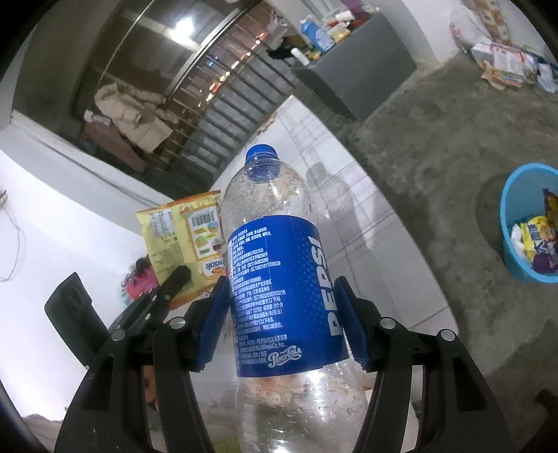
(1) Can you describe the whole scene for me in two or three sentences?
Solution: A clear plastic bottle with a blue cap and blue label is held by black gripper fingers in the foreground, with a yellow snack-style packet behind it. Below is a white tiled surface beside a grey floor, with a round blue bin holding colorful wrappers on the right. Metal railings, draped cloth and assorted items fill the background.
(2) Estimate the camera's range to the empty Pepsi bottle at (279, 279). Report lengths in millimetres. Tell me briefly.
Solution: That's 96 mm.
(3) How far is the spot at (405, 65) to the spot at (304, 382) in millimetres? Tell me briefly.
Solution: Approximately 1435 mm.
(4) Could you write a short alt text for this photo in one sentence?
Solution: A robot gripper holds a clear plastic bottle with a blue label above a cluttered room with a white tiled surface.
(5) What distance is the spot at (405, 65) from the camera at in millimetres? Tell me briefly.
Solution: That's 820 mm.
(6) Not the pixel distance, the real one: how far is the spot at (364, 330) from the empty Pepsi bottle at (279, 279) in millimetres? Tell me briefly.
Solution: Around 44 mm.
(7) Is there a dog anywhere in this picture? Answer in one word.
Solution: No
